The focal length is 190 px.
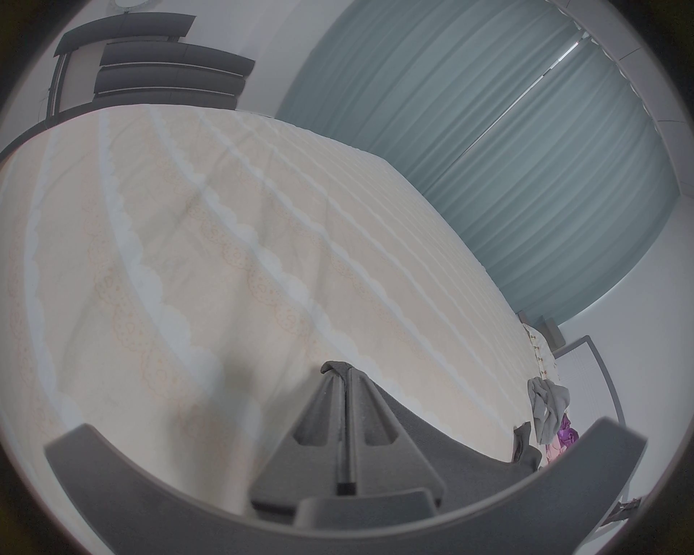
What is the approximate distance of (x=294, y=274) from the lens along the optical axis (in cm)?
14.1

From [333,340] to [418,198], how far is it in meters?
0.844

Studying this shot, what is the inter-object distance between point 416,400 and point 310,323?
0.379ft

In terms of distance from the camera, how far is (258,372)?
0.089 metres

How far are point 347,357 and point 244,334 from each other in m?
0.071

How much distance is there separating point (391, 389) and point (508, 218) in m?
1.536

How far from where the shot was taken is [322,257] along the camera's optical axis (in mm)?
171

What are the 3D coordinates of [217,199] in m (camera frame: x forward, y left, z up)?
(0.134, 0.111, 0.067)

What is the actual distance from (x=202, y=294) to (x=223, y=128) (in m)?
0.280

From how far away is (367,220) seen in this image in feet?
0.912

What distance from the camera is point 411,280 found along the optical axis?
0.252m

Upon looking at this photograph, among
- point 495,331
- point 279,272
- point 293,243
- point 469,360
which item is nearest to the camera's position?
point 279,272

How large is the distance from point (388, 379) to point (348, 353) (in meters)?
0.042

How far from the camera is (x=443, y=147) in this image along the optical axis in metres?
1.055

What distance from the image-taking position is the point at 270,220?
0.523ft

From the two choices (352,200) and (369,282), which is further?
(352,200)

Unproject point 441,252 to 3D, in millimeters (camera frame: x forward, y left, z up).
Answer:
(450, -243, 66)

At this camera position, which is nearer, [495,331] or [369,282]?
[369,282]

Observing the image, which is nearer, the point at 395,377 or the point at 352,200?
the point at 395,377

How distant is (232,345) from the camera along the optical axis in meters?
0.089

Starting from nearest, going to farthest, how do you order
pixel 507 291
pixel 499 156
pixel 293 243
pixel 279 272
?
pixel 279 272 → pixel 293 243 → pixel 499 156 → pixel 507 291

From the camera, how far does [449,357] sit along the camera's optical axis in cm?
20.6

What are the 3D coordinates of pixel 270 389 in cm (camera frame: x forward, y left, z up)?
(8.8, 4.1, -6.1)
